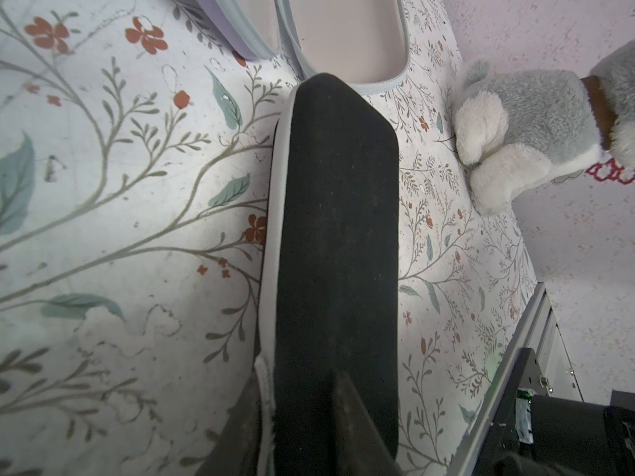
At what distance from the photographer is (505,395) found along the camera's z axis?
0.946 ft

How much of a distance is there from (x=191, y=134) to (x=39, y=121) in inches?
2.00

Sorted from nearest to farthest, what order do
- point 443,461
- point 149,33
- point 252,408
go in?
point 252,408
point 149,33
point 443,461

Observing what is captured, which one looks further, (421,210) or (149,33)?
(421,210)

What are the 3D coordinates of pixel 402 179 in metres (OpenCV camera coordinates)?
(0.079, -0.052, 0.256)

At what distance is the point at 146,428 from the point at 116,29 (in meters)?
0.148

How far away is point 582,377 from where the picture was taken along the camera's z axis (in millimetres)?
503

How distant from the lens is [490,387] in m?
0.283

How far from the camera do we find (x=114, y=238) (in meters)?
0.092

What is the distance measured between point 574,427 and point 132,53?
1.378 ft

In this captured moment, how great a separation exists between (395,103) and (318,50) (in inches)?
4.73

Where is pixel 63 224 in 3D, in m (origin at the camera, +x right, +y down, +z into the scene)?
(-0.085, -0.004, 0.084)

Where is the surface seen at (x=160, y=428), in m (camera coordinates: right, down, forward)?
(-0.055, 0.062, 0.091)

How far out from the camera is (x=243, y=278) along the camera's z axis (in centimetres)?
12.2

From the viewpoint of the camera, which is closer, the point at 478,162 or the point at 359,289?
the point at 359,289

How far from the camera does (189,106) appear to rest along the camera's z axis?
12.2 centimetres

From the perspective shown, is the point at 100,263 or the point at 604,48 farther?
the point at 604,48

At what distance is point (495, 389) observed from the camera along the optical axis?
11.30 inches

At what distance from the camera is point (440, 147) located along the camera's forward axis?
0.333m

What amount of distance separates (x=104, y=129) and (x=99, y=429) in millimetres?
98

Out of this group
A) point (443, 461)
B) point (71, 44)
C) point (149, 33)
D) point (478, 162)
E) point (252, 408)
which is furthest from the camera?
point (478, 162)

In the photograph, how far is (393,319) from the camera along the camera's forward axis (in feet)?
0.467

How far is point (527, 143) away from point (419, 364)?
10.65 inches
